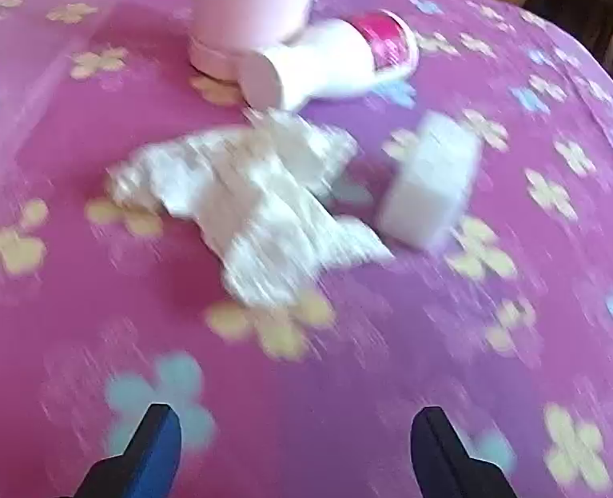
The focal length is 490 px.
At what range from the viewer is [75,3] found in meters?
0.334

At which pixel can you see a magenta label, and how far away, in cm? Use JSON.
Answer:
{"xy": [383, 44], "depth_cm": 26.8}

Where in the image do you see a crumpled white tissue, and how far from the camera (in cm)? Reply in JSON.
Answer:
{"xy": [254, 193], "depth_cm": 18.2}

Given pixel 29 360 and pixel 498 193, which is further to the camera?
pixel 498 193

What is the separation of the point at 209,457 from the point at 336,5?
39.7 centimetres

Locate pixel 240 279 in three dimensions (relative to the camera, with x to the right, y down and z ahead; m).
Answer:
(-0.022, 0.010, 0.167)

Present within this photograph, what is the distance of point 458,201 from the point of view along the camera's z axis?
19.8cm

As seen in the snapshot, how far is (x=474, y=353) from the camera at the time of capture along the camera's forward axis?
188 mm

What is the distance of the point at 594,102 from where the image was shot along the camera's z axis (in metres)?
0.428

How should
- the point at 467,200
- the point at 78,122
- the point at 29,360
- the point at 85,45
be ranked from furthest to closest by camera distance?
1. the point at 85,45
2. the point at 467,200
3. the point at 78,122
4. the point at 29,360

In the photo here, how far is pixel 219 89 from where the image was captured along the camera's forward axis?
0.901ft

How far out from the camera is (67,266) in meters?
0.174

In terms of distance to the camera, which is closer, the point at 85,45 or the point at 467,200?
the point at 467,200

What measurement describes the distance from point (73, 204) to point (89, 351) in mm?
73

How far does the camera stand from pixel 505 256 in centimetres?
23.2

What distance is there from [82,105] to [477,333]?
0.229 metres

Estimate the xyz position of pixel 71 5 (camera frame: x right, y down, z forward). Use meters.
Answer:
(-0.185, -0.200, 0.329)

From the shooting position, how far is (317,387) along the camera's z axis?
0.164 metres

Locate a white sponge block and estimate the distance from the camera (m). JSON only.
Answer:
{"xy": [431, 189], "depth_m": 0.196}

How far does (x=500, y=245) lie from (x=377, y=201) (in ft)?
0.219
